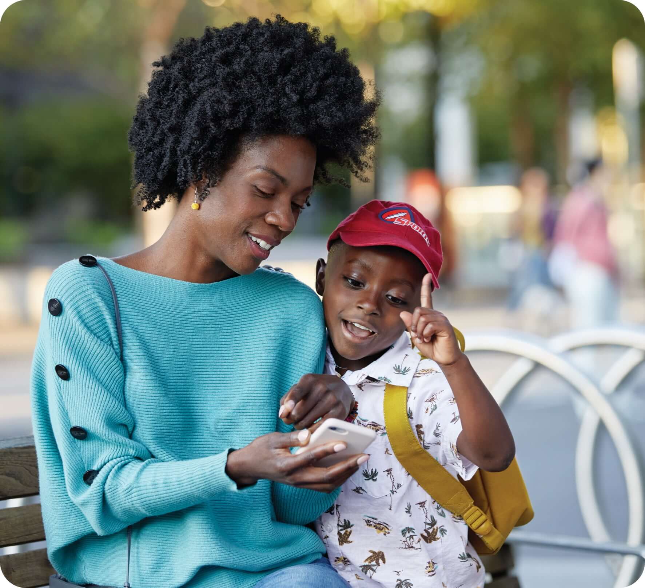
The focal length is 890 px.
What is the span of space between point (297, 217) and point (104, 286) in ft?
1.76

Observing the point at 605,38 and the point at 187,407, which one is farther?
the point at 605,38

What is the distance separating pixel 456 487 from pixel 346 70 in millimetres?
1131

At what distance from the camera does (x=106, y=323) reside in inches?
84.4

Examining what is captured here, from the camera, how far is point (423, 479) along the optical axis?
222 centimetres

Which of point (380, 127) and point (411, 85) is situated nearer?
point (380, 127)

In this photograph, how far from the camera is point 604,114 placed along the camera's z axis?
27.7 metres

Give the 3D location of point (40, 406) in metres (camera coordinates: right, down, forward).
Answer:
(-0.69, 0.27, 2.18)

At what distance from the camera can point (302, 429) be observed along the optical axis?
2027 millimetres

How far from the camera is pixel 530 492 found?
5.72m

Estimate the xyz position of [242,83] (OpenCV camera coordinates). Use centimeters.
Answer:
(-20, -53, 224)

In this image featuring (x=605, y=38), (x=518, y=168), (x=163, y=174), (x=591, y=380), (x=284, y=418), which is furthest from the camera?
(x=518, y=168)

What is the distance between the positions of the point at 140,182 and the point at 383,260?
712 millimetres

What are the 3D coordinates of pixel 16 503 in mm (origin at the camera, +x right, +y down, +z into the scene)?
(-877, 600, 2559)

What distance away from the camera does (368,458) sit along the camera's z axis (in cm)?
194

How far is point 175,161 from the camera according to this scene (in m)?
2.35

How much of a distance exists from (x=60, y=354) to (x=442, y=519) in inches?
40.6

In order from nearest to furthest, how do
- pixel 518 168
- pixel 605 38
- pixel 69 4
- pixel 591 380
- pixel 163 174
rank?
pixel 163 174 < pixel 591 380 < pixel 69 4 < pixel 605 38 < pixel 518 168

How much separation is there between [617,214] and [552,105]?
1304 centimetres

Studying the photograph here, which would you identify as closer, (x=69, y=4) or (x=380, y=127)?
(x=380, y=127)

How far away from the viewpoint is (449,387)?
2.23m

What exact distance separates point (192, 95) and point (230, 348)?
26.0 inches

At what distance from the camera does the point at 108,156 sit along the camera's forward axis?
2522cm
